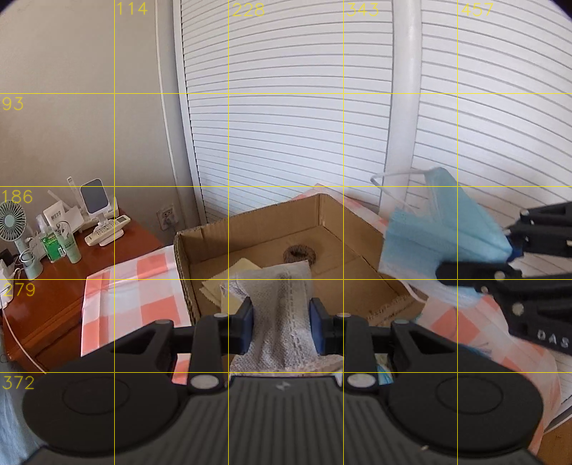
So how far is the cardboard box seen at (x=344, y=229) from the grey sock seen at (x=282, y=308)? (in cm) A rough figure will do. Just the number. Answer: 29
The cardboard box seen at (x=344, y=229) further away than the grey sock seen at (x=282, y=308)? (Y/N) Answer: Y.
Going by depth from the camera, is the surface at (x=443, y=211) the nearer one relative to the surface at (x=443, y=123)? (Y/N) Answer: Y.
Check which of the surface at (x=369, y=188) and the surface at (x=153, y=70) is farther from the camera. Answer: surface at (x=153, y=70)
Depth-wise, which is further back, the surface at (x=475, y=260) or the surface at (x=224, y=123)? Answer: surface at (x=224, y=123)
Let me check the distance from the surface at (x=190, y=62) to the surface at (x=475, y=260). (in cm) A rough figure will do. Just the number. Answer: 93
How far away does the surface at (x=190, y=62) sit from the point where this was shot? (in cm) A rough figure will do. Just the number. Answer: 70
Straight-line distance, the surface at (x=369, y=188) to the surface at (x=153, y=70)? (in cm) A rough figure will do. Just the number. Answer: 81
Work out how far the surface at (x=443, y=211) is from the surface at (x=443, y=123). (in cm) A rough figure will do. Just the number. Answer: 32
